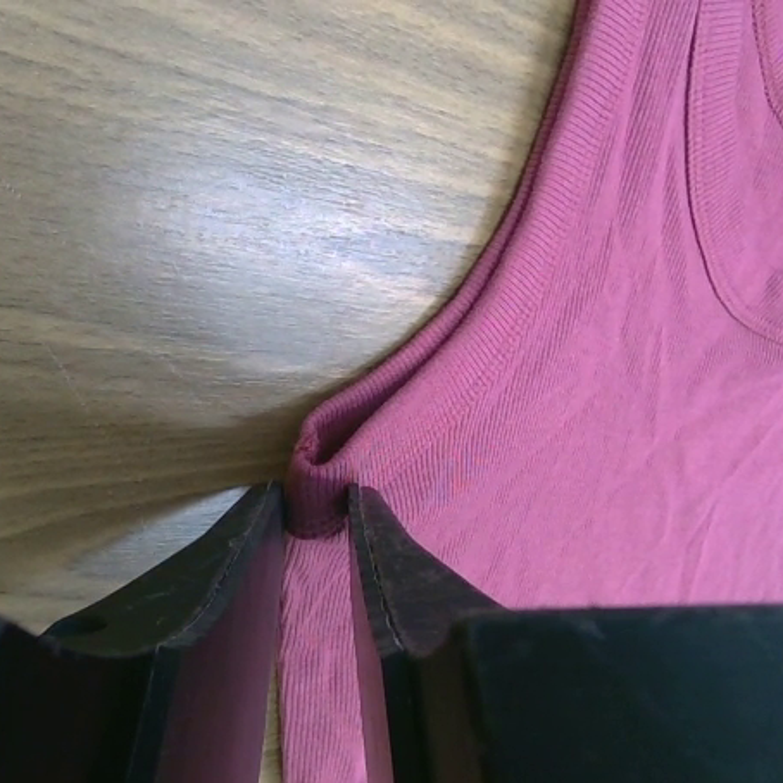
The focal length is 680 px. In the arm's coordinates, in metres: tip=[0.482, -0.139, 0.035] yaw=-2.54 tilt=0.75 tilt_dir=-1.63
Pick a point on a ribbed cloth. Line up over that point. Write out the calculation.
Ribbed cloth: pixel (637, 414)
Going straight down, the gripper lands at: (297, 484)
Offset right in the picture: about 0.126 m
Offset up in the picture: about -0.004 m
Picture right, in the arm's axes = (cos(yaw), sin(yaw)) = (cos(-2.54), sin(-2.54)) = (-0.824, -0.566)
Picture up, in the arm's axes = (-sin(yaw), cos(yaw)) = (0.566, -0.824)
Move = offset right * picture right + offset up * picture up = 0.126 * (-0.824, -0.566) + (-0.004) * (0.566, -0.824) = (-0.106, -0.068) m
Goal = tip + move = (0.482, -0.139) + (-0.106, -0.068) = (0.376, -0.207) m
Distance to move = sqrt((-0.106)^2 + (-0.068)^2) = 0.126 m
Lined up before moving (within 0.02 m)? 0.126 >= 0.02, so no
